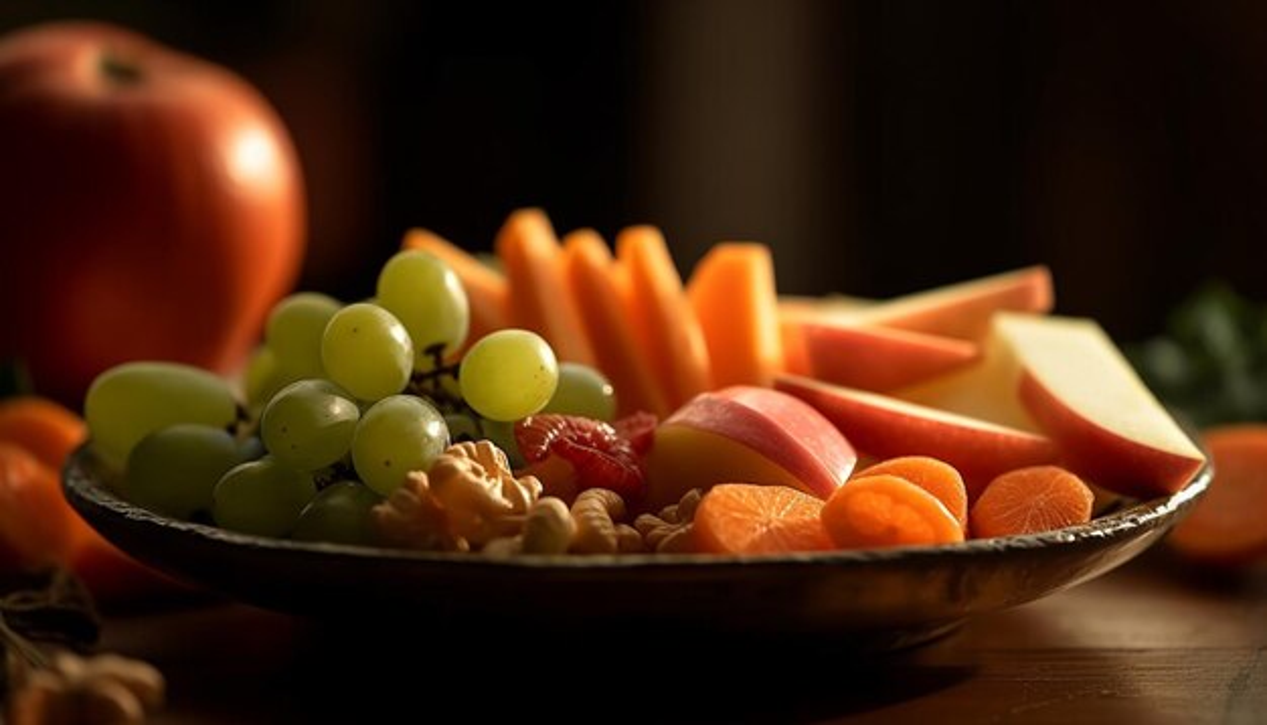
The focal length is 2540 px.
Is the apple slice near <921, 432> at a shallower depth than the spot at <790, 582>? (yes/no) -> No.
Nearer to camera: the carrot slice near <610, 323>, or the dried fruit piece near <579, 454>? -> The dried fruit piece.
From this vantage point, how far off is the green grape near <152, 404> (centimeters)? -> Approximately 55.6cm.
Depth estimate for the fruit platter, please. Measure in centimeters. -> Approximately 52.5cm.
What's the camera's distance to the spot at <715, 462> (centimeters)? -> Approximately 51.1cm.
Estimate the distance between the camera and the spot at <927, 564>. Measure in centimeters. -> Approximately 45.9cm.
